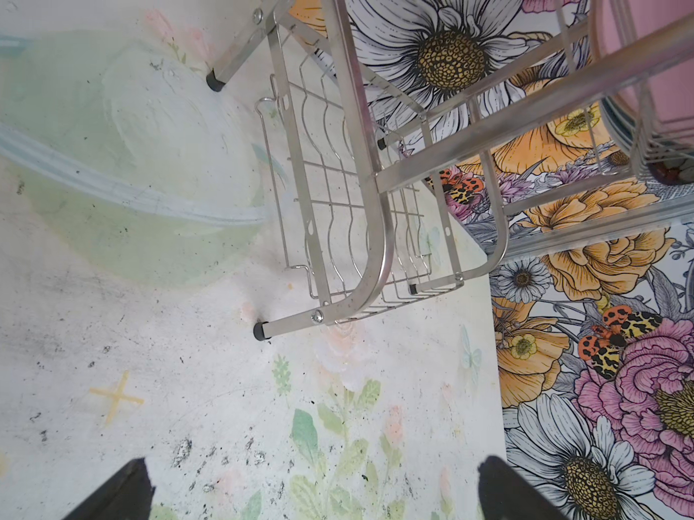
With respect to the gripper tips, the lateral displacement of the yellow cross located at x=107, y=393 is 13.1 cm to the left.
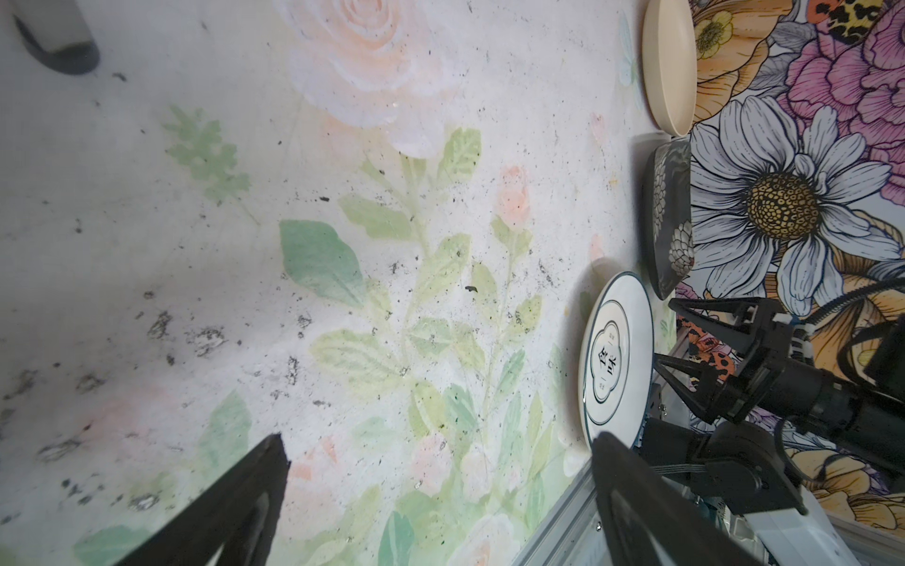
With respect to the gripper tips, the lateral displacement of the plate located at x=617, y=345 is 21.3 cm to the right.
